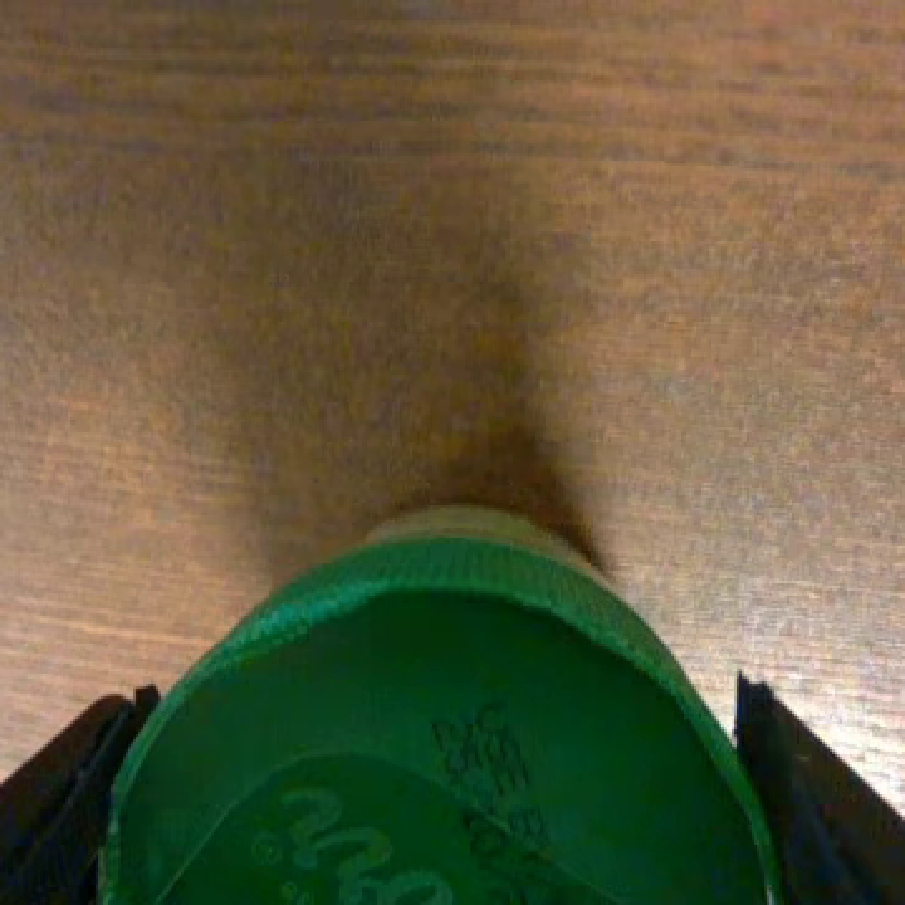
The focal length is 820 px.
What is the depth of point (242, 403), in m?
0.163
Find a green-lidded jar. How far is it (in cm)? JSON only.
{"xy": [438, 740], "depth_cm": 7.6}
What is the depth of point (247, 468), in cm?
16.4
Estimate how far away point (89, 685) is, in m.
0.175
